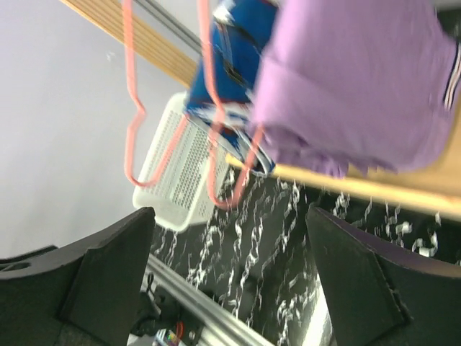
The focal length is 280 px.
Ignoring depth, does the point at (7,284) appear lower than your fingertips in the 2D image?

Yes.

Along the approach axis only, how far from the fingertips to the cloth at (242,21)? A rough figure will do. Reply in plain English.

To be level with the cloth at (242,21), the gripper must still advance 26 cm.

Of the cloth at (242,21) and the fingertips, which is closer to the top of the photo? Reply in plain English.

The cloth at (242,21) is nearer the top of the photo than the fingertips.

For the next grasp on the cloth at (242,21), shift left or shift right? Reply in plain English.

In this image, the cloth at (242,21) sits on the gripper's right.

